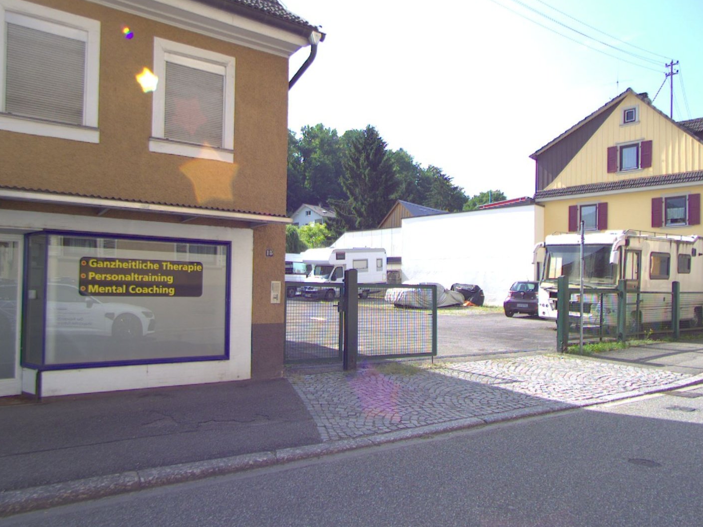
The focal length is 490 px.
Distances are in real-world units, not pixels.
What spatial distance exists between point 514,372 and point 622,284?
8.11 meters

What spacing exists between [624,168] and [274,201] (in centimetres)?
2248

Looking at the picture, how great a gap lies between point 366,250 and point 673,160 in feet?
50.5

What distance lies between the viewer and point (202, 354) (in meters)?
7.00

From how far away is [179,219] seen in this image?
270 inches

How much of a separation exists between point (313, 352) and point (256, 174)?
370cm

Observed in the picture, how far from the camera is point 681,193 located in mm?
23322

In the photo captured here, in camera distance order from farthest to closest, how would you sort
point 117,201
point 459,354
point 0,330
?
point 459,354
point 0,330
point 117,201

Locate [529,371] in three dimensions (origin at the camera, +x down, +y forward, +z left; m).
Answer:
(1.88, 9.10, -3.17)

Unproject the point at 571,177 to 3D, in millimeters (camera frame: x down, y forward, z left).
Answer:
(-4255, 26376, -11218)

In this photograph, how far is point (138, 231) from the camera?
21.4 ft

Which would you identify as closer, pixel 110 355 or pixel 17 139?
pixel 17 139

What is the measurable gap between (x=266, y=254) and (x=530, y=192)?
22899 mm

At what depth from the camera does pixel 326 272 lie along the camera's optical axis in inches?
1092

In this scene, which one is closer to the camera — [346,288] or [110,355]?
[110,355]

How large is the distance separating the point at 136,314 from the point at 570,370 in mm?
7691

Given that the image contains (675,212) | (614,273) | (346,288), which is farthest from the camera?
(675,212)

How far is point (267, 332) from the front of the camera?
767 centimetres

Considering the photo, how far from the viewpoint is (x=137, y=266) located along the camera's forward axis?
258 inches

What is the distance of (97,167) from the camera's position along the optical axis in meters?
6.21

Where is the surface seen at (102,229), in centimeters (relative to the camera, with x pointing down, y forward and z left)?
(-44, 626, 330)

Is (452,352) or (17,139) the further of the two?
(452,352)

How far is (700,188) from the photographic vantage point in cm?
2292
